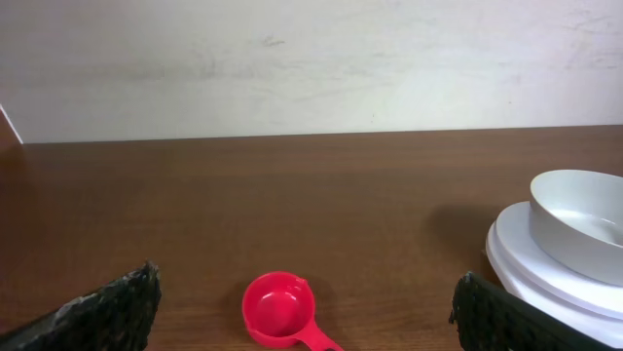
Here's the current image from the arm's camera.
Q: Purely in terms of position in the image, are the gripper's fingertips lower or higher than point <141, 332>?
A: Higher
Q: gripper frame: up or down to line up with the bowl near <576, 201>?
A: Down
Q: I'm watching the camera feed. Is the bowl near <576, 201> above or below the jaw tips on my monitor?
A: Above
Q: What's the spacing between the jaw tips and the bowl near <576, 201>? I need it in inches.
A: Approx. 14 in
